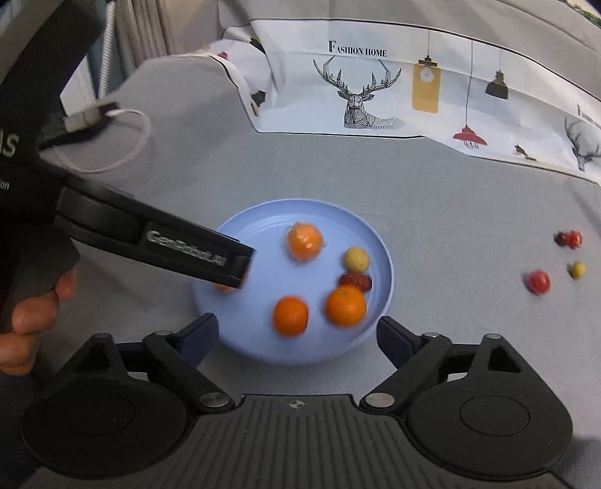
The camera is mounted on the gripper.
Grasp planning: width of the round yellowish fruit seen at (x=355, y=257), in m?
Around 0.026 meters
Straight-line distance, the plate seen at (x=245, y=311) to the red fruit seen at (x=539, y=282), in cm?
Around 34.1 centimeters
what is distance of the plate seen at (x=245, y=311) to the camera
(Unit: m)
Around 0.260 meters
